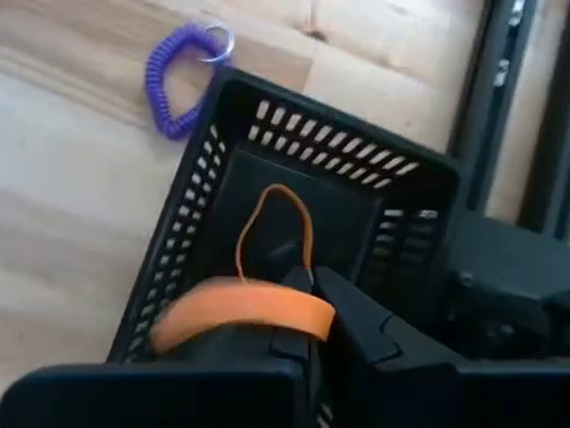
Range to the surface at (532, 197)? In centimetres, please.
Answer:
Close to 22cm.
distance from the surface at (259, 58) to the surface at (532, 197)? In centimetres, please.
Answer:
I get 18cm.
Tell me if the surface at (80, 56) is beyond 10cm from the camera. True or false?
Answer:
True
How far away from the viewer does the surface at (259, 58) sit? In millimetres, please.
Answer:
Approximately 211mm.
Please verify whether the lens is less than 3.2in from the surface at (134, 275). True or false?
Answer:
False
